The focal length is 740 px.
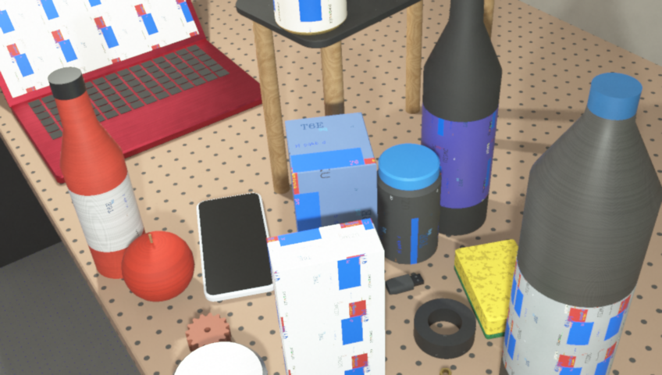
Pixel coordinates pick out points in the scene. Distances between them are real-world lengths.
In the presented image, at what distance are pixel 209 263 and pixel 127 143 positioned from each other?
0.257m

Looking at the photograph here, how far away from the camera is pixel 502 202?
2.788 ft

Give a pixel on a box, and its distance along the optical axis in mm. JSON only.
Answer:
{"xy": [330, 299], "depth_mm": 581}

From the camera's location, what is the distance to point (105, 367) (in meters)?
1.818

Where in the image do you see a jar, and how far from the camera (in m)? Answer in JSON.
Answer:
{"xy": [408, 202], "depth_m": 0.720}

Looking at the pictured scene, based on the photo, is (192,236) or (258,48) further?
(192,236)

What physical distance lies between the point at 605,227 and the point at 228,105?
640 mm

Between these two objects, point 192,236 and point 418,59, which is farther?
point 418,59

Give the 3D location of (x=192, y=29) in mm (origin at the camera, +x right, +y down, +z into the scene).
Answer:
(-216, -247, 1158)

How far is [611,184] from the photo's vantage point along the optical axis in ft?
1.542

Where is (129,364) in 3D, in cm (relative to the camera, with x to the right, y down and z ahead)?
(-49.3, 43.4, 182.2)

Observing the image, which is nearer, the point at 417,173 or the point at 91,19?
the point at 417,173

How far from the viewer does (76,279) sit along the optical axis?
2057 millimetres

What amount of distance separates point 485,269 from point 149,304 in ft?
1.116

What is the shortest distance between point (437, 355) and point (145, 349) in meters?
0.277

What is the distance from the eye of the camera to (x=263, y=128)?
98.9 centimetres

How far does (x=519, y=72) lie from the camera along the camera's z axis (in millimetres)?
1065

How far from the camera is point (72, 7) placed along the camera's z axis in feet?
3.543

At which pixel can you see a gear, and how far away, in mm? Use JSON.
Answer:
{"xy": [208, 331], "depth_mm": 711}

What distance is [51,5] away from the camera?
42.02 inches
